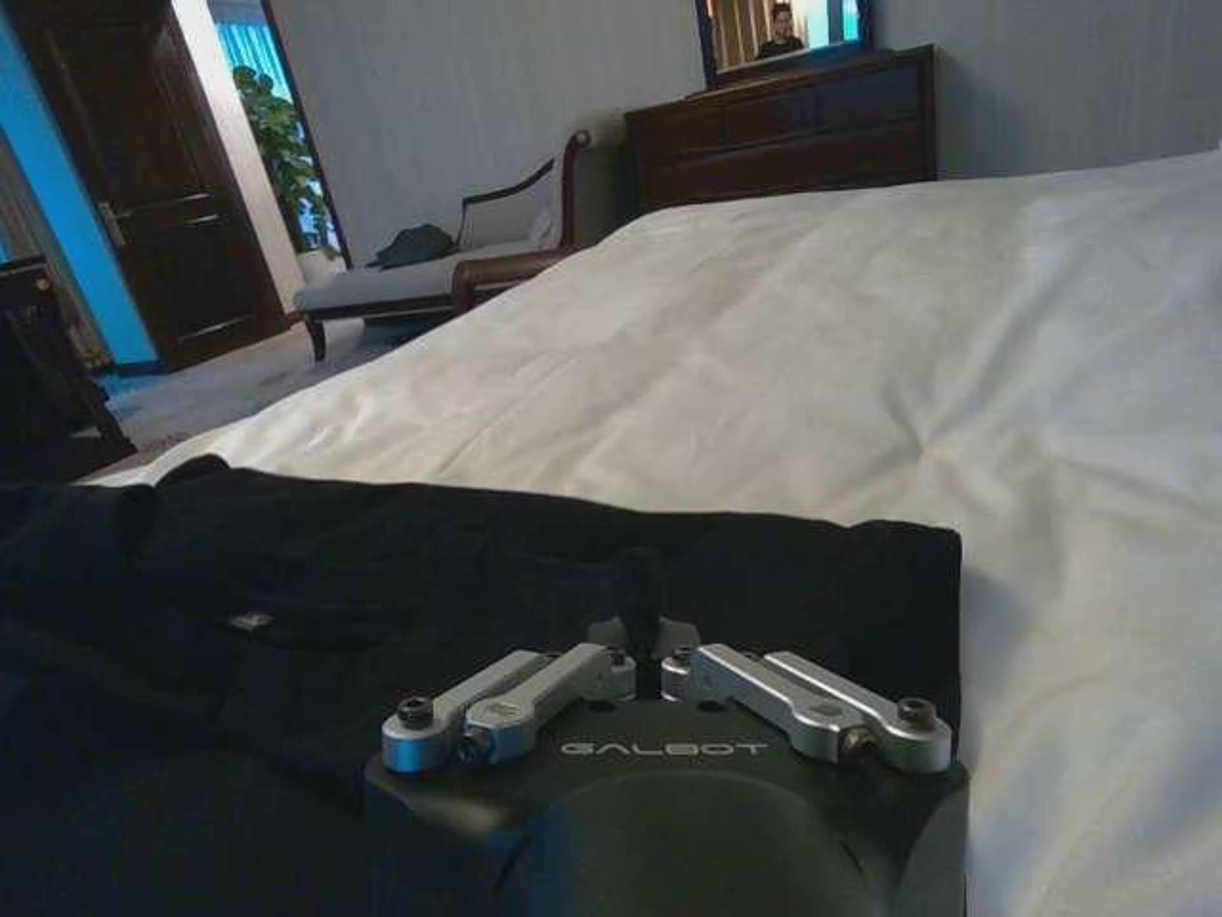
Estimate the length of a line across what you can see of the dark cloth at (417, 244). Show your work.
Real span: about 41.2 cm
Opposite edges: (376, 253), (451, 237)
Span in the image = sqrt((451 - 376)^2 + (253 - 237)^2) = 77 px
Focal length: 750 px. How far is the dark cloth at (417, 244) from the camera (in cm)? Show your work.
Distance from the camera = focal length * real span / span in the image = 750 * 41.2 / 77 = 401.3 cm
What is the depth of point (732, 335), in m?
0.706
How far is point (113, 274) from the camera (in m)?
4.178
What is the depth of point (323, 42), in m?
3.915
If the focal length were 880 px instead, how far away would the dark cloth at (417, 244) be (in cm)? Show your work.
Distance from the camera = focal length * real span / span in the image = 880 * 41.2 / 77 = 470.9 cm
